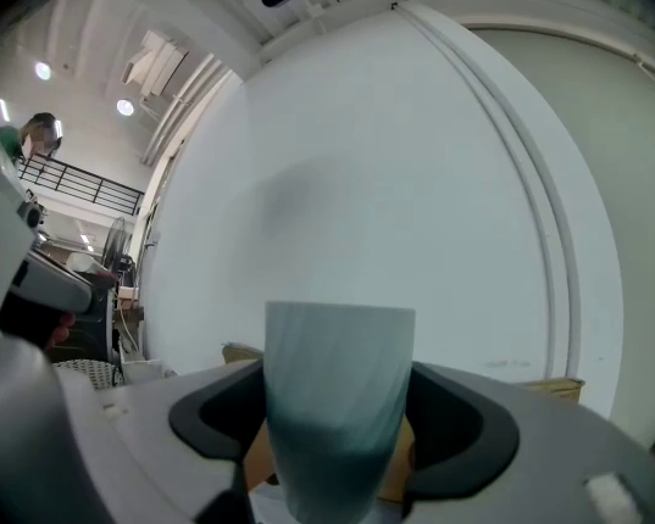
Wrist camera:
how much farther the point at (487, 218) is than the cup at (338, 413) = 5.7 in
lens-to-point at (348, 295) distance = 11.4 in
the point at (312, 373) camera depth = 2.8 in
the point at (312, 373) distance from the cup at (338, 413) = 0.8 in
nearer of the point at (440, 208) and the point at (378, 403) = the point at (378, 403)
